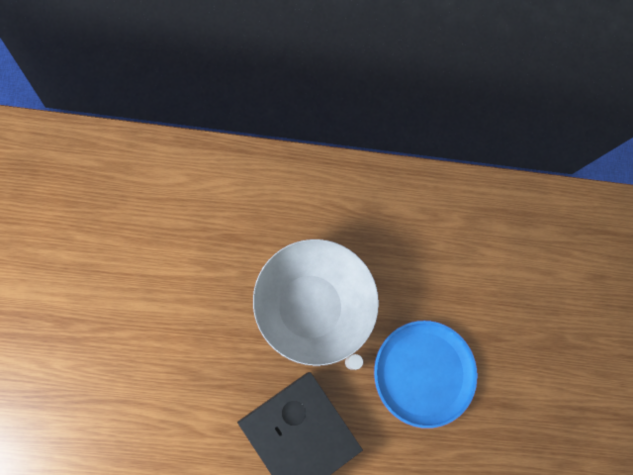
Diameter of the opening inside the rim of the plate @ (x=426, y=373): 12.8 cm
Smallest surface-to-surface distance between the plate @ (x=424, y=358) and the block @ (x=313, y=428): 5.6 cm
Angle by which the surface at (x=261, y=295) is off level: 62 deg
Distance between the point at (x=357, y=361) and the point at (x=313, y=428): 10.0 cm
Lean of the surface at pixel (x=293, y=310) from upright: 90 deg
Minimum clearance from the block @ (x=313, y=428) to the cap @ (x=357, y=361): 4.6 cm
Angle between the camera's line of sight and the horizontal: 76 deg
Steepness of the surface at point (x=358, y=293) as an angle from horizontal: 56 deg
